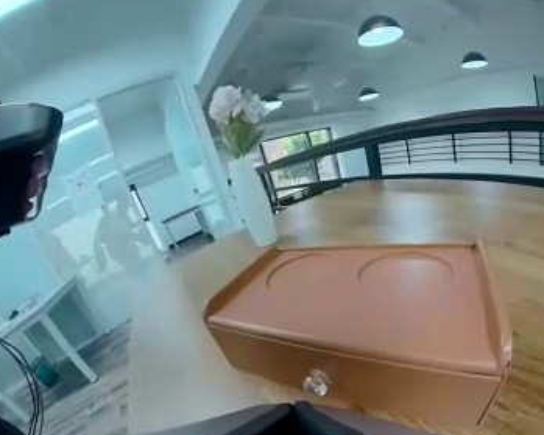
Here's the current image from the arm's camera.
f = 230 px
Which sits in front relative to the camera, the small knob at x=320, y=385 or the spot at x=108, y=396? The small knob at x=320, y=385
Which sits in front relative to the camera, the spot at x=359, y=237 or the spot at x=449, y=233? The spot at x=449, y=233
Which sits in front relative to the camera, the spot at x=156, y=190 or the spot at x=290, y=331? The spot at x=290, y=331
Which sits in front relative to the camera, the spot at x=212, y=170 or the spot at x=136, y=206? The spot at x=136, y=206
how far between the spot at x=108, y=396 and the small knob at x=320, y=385 205.0 centimeters
